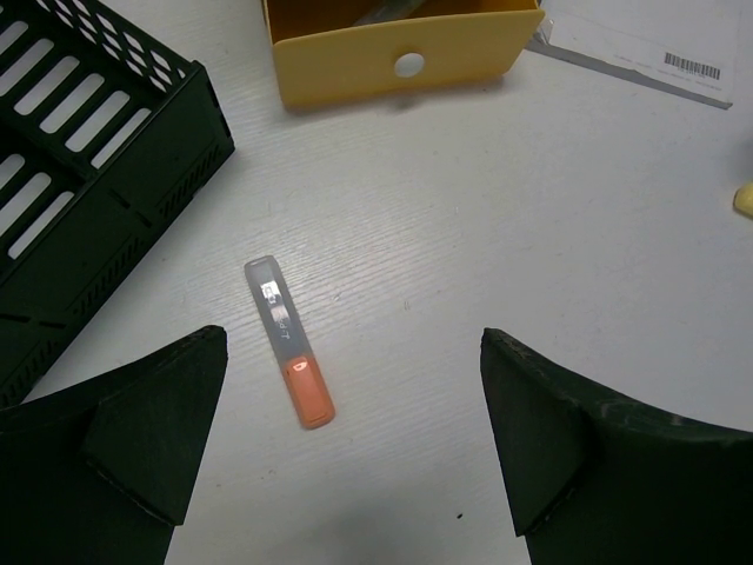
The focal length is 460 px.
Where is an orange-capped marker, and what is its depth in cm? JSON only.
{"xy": [290, 341], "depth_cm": 30.6}
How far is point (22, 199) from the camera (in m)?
0.320
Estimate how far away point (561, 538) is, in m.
0.087
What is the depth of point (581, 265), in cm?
34.8
